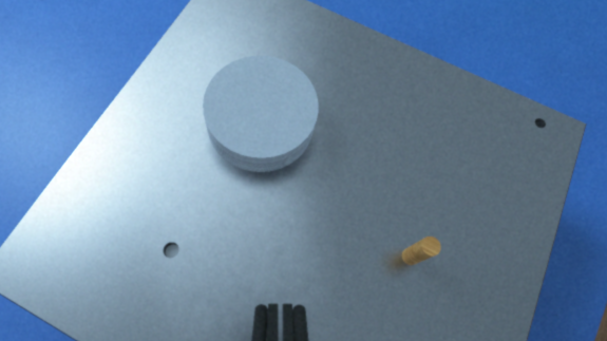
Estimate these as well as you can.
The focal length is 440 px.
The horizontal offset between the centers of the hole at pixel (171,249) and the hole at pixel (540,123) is 16.6 cm.
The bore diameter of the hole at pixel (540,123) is 0.5 cm.
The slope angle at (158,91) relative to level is 0 degrees.
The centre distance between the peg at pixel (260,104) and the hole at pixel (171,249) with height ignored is 6.4 cm.
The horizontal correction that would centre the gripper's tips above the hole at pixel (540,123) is 14.5 cm.
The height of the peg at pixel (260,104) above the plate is 1.6 cm.
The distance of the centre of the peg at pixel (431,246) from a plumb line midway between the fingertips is 5.9 cm.
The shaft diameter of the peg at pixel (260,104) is 4.6 cm.
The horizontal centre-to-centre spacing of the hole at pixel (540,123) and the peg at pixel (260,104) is 12.3 cm.
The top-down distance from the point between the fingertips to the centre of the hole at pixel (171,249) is 4.7 cm.
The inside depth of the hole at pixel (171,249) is 0.5 cm.
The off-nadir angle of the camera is 21 degrees.
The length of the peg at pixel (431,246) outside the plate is 2.2 cm.
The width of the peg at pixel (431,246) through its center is 0.7 cm.
